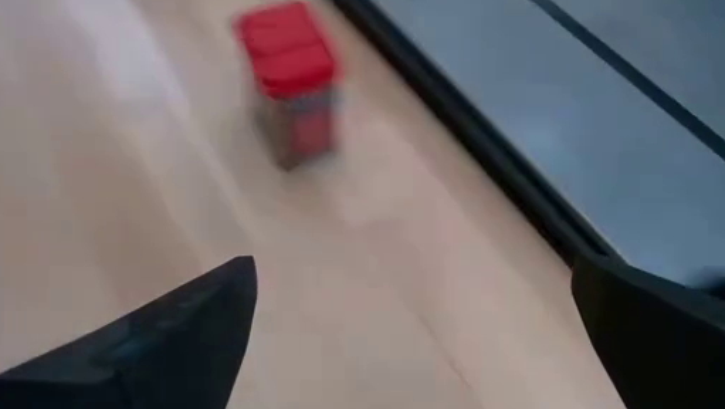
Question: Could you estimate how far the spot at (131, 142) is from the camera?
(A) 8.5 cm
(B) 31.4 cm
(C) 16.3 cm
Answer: B

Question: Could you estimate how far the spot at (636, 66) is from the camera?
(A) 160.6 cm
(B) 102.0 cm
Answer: A

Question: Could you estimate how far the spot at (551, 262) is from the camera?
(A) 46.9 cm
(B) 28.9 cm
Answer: B

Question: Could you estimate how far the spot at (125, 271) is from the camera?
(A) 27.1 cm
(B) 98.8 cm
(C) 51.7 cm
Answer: A

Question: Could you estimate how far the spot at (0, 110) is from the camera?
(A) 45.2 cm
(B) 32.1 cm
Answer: B

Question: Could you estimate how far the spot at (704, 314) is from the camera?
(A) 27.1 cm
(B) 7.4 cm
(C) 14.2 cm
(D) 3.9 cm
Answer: B

